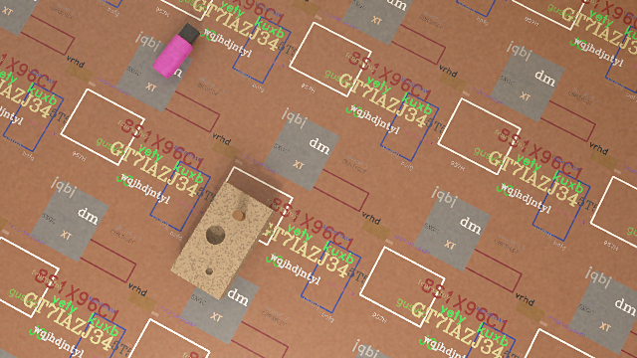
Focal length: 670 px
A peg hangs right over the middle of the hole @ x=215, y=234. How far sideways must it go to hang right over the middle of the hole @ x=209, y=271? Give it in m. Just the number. 0.03
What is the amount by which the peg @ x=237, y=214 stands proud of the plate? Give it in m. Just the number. 0.02
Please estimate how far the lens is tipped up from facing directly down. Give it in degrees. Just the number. 6
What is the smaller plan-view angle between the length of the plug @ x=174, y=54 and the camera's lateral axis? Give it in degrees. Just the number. 53
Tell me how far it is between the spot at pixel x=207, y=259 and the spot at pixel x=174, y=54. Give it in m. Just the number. 0.19
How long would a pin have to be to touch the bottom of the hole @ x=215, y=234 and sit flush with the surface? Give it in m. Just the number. 0.01
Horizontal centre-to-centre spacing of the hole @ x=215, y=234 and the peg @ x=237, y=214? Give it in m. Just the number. 0.03
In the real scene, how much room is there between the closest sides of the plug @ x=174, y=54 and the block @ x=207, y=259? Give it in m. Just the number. 0.11
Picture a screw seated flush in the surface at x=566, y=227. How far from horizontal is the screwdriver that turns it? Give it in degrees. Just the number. 90
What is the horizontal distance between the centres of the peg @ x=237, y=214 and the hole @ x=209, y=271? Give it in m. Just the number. 0.05
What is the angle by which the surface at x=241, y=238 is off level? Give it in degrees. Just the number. 0
